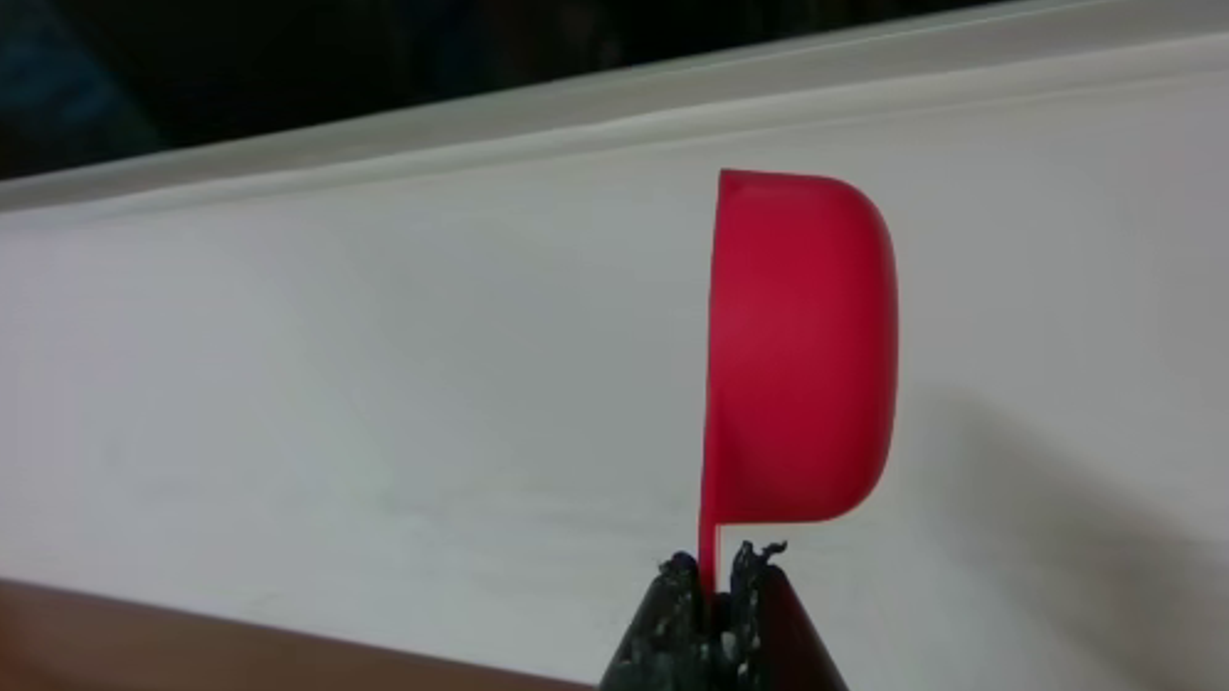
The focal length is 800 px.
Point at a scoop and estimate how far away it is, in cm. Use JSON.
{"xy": [800, 378], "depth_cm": 9.7}
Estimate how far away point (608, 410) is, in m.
0.423
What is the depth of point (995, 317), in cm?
32.8
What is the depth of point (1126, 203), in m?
0.291
